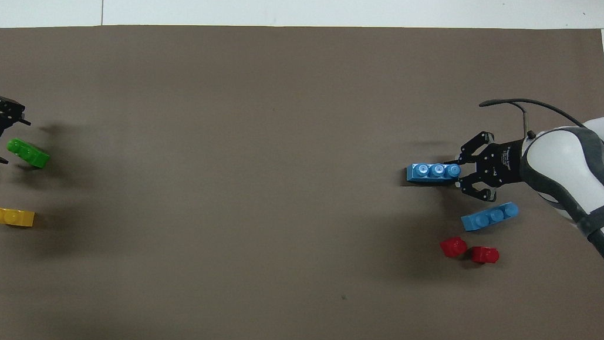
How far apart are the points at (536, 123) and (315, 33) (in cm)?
52.2
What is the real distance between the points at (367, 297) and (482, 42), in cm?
61.7
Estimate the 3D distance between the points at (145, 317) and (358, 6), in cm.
82.4
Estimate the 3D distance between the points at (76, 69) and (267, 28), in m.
0.433
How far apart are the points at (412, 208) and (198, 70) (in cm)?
55.4
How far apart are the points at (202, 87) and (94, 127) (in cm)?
25.0
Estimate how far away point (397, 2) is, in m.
0.914
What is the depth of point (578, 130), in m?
0.519
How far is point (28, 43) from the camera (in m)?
0.903
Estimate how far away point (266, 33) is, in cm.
89.5
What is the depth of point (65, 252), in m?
0.843
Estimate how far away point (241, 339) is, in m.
0.824
